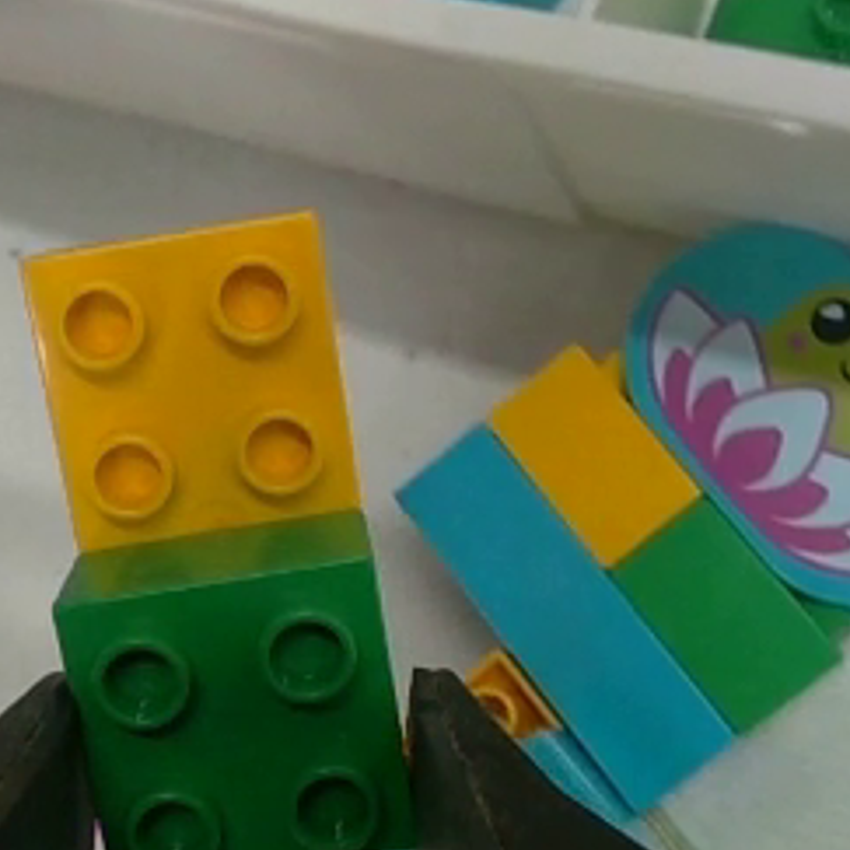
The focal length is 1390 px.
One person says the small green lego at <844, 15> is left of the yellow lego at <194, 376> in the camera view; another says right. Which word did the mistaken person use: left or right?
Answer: left
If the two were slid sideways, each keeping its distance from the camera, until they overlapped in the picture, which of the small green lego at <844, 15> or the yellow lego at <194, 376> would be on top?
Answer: the yellow lego
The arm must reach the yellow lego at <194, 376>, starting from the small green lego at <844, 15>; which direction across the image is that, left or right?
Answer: left
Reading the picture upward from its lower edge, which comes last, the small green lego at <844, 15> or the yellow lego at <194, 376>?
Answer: the small green lego
